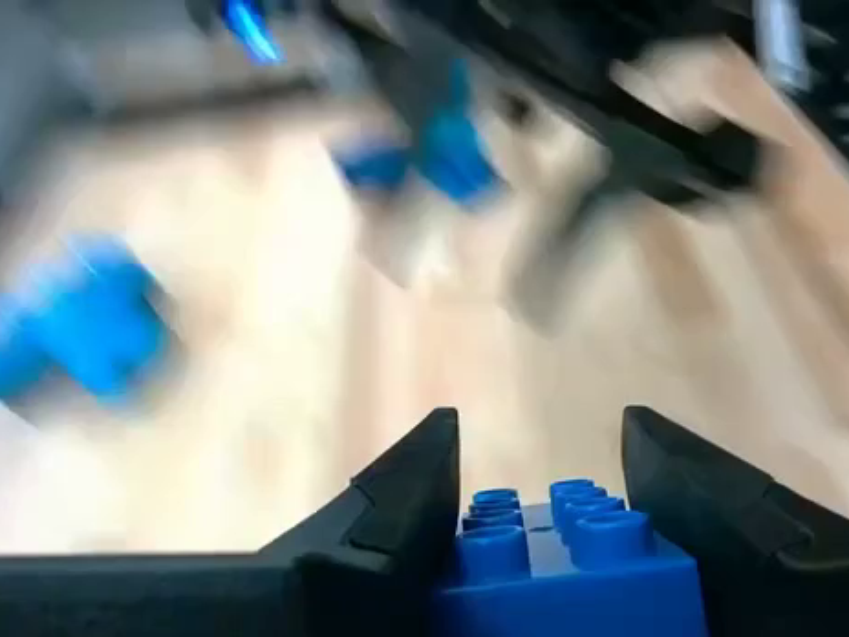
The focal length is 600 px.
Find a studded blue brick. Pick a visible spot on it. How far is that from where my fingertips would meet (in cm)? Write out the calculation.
Where the fingertips would meet: pixel (538, 438), depth ≈ 11.0 cm
Studded blue brick: pixel (590, 593), depth ≈ 6.9 cm
Forward = object depth − fingertip depth = 6.9 − 11.0 = -4.1 cm
Right of the fingertips ≈ 0.2 cm
Down from the fingertips ≈ 1.1 cm
Total distance = √(forward² + right² + down²) = √((-4.1)² + 0.2² + 1.1²) = 4.2 cm
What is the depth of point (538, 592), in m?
0.069
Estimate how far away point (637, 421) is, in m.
0.097
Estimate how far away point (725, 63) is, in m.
0.588
